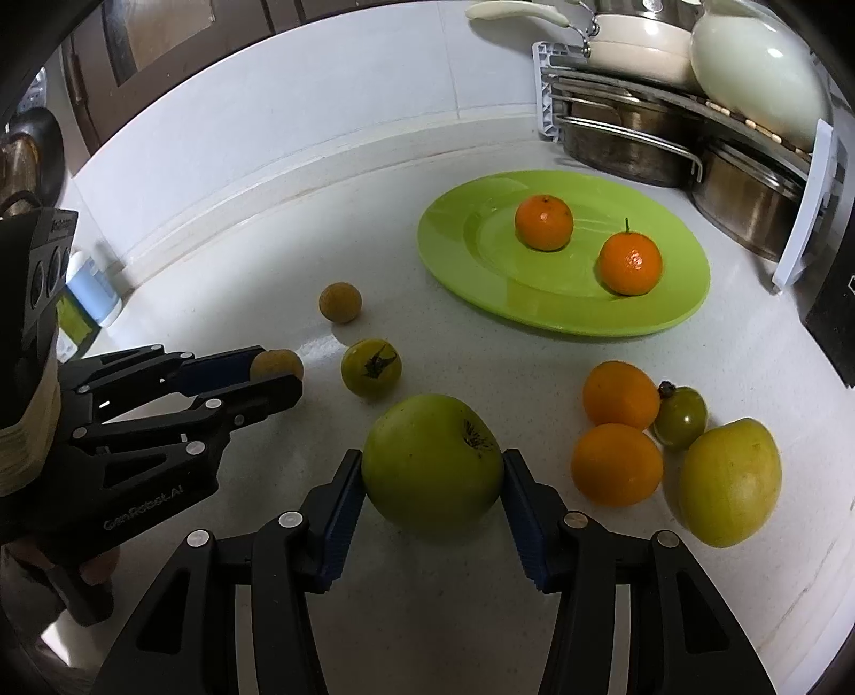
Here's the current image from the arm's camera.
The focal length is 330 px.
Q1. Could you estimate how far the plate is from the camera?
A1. 7.3 inches or so.

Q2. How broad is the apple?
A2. Approximately 1.8 inches.

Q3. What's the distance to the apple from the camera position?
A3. The apple sits about 3.6 inches away.

